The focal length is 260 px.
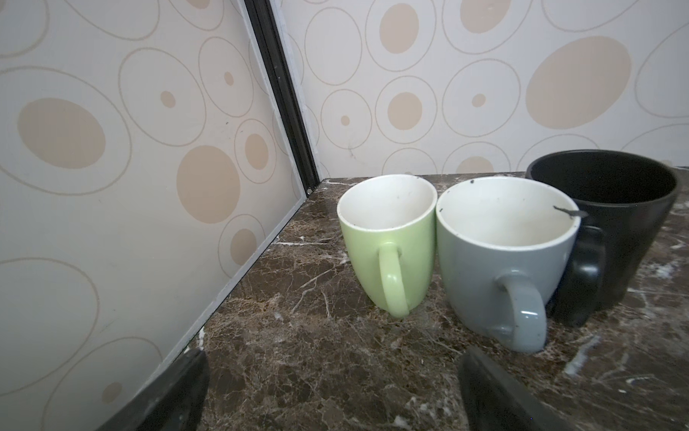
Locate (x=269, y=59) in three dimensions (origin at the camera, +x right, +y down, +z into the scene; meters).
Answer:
(-0.132, -0.255, 0.445)

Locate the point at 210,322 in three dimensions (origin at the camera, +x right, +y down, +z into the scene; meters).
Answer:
(-0.154, 0.114, 0.285)

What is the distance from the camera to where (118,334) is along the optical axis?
0.259 m

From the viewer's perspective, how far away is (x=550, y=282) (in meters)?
0.160

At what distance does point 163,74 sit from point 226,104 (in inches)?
3.66

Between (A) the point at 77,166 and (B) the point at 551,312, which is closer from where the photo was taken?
(B) the point at 551,312

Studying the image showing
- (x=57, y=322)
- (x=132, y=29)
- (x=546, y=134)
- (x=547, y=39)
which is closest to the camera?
(x=57, y=322)

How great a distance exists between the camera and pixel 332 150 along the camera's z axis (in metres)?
0.530

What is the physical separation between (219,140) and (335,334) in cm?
30.6

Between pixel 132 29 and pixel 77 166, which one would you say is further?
pixel 132 29

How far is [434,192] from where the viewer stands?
20.4 cm

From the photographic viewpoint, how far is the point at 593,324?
0.672 ft

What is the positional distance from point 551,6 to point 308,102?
0.366 m

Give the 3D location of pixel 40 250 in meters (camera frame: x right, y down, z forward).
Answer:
(-0.263, 0.028, 0.208)

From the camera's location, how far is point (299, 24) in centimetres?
42.6

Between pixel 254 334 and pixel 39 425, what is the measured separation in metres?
0.186

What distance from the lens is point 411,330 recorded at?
9.04 inches

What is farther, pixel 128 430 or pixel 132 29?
pixel 132 29

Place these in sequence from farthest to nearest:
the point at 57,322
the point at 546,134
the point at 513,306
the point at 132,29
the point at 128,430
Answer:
the point at 546,134
the point at 132,29
the point at 57,322
the point at 513,306
the point at 128,430

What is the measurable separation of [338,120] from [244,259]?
29.6 cm

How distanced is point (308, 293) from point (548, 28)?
1.410 ft

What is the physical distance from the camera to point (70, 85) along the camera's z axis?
22.5cm

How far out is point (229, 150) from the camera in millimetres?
391
